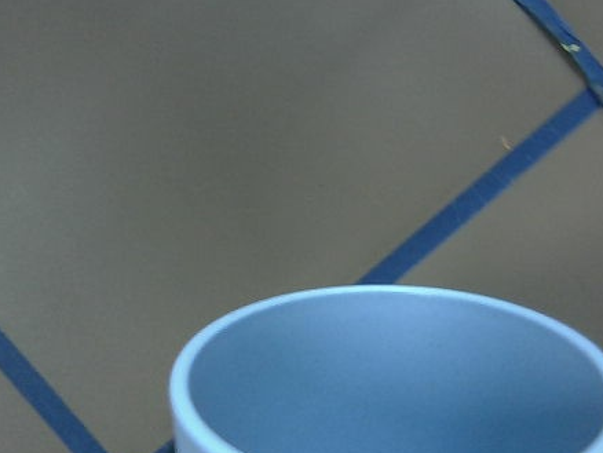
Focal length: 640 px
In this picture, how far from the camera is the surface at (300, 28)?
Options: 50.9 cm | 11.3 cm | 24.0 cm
24.0 cm
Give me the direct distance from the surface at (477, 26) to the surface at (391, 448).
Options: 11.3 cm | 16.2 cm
16.2 cm
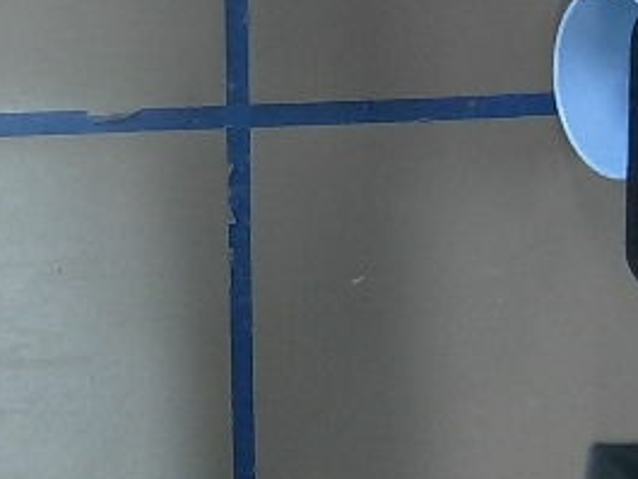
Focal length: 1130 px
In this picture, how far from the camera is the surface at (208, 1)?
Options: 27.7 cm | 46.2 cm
46.2 cm
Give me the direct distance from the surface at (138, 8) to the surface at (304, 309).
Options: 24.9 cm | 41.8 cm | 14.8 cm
14.8 cm
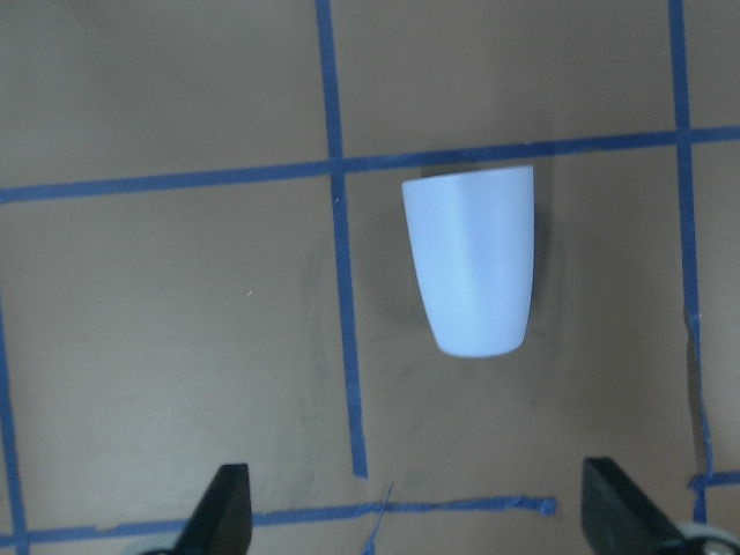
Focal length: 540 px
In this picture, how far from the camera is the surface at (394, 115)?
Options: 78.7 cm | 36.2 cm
36.2 cm
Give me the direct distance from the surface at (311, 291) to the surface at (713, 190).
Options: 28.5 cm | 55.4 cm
28.5 cm
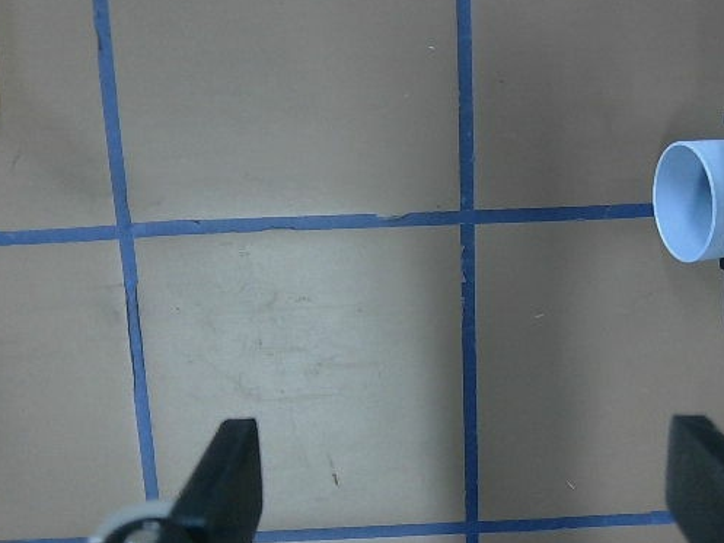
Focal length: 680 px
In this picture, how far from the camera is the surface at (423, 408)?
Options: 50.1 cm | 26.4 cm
50.1 cm
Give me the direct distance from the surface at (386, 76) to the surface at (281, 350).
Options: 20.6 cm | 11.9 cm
20.6 cm
